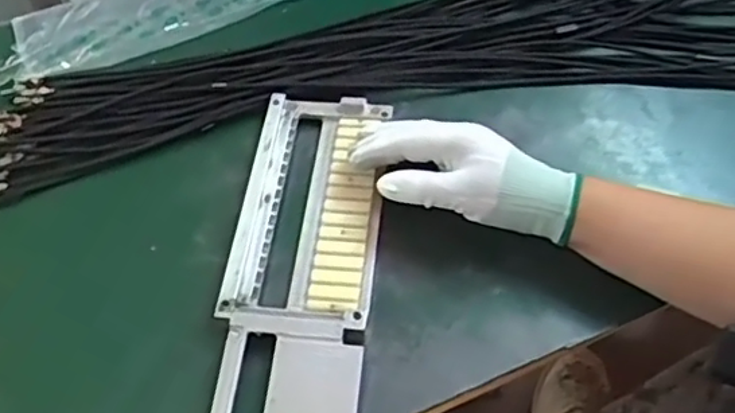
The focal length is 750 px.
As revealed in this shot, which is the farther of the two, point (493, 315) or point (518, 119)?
point (518, 119)

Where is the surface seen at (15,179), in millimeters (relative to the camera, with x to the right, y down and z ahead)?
(-272, -21, 574)

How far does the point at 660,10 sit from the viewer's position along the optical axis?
661 millimetres

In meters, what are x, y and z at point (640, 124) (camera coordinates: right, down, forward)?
(0.215, -0.065, 0.593)

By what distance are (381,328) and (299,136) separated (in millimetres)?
181

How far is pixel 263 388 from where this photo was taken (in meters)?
0.47

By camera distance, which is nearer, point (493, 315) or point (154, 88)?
point (493, 315)

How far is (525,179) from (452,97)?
14.4 cm

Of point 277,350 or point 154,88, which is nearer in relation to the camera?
point 277,350

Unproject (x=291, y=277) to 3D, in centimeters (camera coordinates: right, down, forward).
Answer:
(-5.3, 5.0, 52.3)

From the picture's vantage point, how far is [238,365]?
0.48 metres

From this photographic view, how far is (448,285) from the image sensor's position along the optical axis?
51.7cm

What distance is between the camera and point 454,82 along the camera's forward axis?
61.8 centimetres

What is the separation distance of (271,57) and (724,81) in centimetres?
37.7

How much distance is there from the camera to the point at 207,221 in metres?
0.56

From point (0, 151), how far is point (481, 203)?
37.5 cm

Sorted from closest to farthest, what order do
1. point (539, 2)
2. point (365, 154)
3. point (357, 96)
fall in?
1. point (365, 154)
2. point (357, 96)
3. point (539, 2)

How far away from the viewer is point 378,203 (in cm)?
53.8

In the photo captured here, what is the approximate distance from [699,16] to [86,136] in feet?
1.75

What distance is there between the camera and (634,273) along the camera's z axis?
0.50 metres

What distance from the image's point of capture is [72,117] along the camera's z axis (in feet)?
1.98

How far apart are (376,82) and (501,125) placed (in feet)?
0.36

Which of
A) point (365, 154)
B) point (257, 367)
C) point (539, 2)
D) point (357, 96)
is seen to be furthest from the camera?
point (539, 2)
